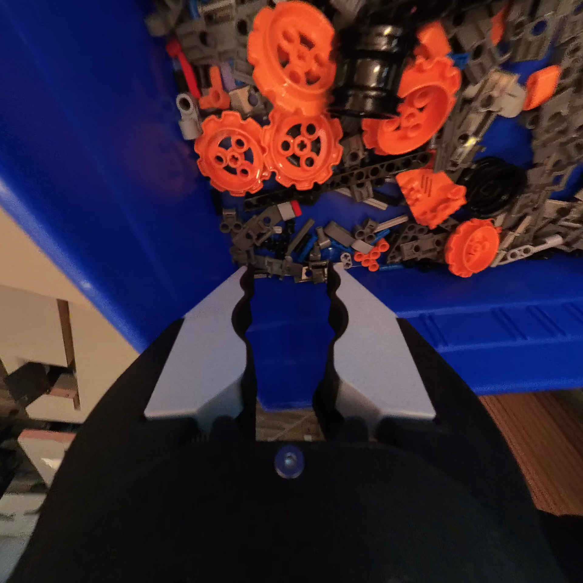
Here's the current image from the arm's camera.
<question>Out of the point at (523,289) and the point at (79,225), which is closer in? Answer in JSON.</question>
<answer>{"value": "point at (79,225)"}</answer>
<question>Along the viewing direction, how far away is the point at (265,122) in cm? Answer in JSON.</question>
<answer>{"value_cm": 12.5}</answer>
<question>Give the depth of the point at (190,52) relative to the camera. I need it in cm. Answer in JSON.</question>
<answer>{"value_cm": 10.3}</answer>
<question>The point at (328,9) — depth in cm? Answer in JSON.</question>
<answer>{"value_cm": 9.4}</answer>
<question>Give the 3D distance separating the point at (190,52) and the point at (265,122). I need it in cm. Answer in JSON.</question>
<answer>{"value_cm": 3.9}</answer>
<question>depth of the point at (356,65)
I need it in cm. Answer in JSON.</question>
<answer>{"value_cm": 8.0}</answer>
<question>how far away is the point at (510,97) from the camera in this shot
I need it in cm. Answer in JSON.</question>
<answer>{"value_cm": 11.8}</answer>
